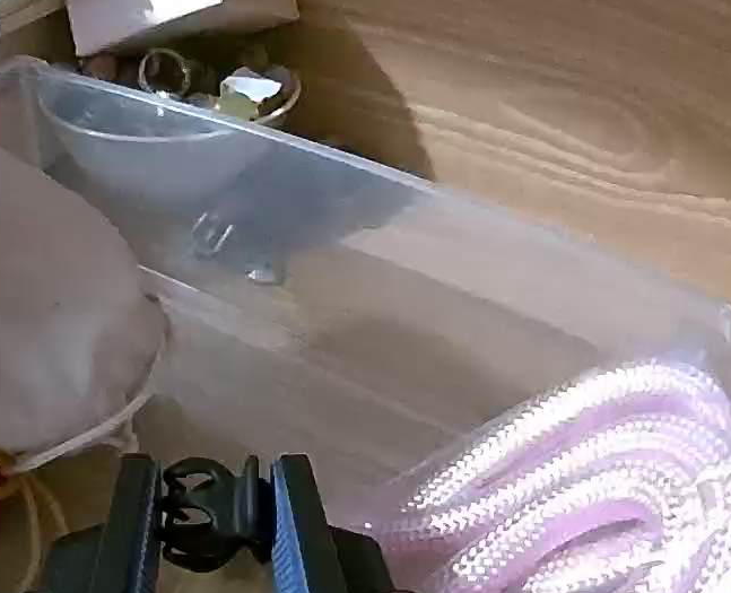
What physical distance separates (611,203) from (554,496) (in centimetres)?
20.7

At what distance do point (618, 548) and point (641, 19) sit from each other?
0.220 meters

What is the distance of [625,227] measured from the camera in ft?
1.010

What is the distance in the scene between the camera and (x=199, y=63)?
26.3 centimetres

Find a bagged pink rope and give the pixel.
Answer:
[590, 517]

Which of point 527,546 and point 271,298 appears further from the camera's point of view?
point 271,298

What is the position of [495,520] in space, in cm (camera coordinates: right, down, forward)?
(2.7, 4.3, 13.1)

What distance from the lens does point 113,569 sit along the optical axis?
3.23 inches

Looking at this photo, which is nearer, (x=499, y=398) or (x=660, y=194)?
(x=499, y=398)

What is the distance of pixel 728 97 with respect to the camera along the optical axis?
25.8cm

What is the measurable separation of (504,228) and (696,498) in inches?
3.97

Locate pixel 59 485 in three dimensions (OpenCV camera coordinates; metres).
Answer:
(-0.087, 0.055, 0.183)

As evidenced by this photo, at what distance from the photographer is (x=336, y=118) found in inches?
12.73

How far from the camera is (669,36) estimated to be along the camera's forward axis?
254 mm

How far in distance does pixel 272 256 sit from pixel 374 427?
0.223ft

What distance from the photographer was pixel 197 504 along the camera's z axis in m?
0.115

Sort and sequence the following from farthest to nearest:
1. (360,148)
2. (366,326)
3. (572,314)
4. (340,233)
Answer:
1. (360,148)
2. (366,326)
3. (340,233)
4. (572,314)

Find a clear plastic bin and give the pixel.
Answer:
(443, 234)

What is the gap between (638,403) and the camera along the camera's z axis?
0.428ft
